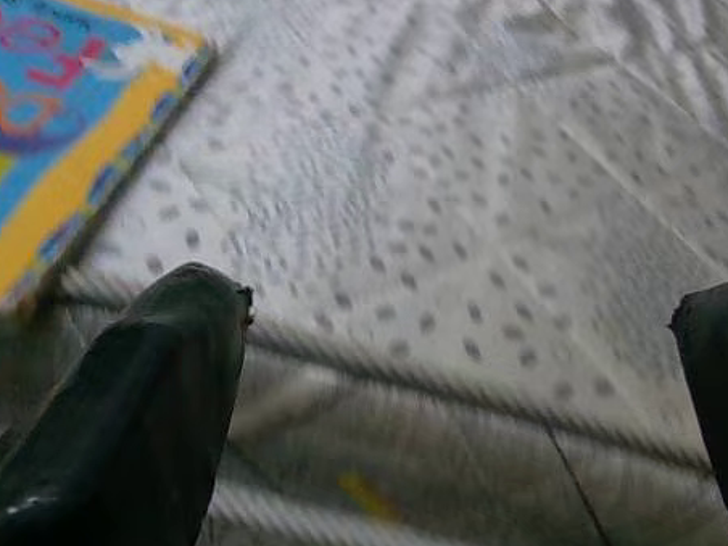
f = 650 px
Prompt: Does this frame include the book? Yes or no?
Response: Yes.

